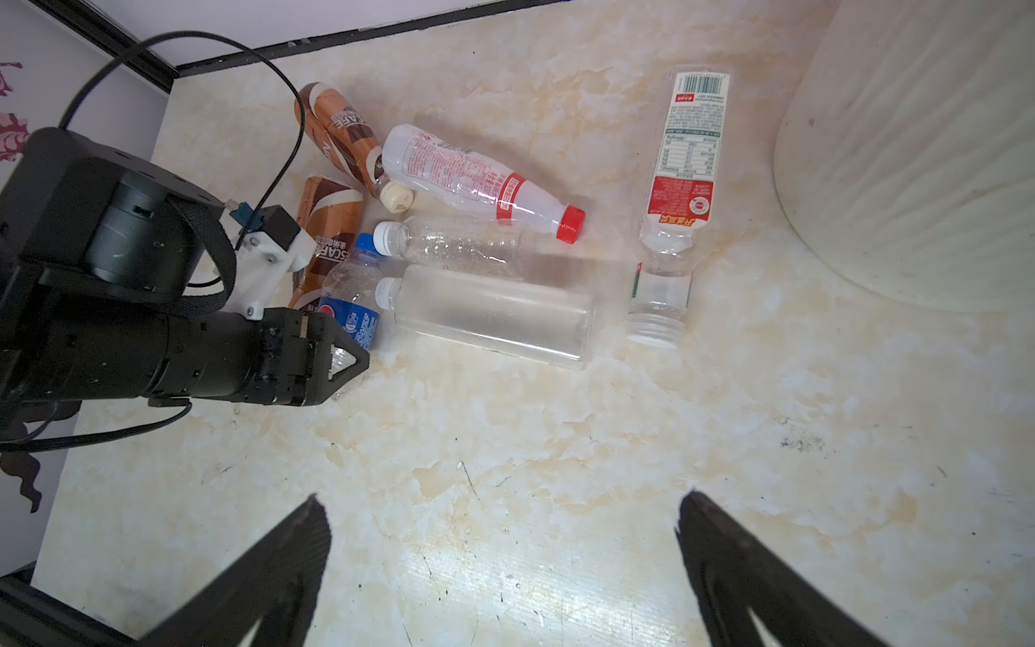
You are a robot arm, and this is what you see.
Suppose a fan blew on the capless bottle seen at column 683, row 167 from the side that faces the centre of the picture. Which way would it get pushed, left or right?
Right

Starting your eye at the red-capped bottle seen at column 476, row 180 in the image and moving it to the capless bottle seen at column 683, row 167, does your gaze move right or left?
Right

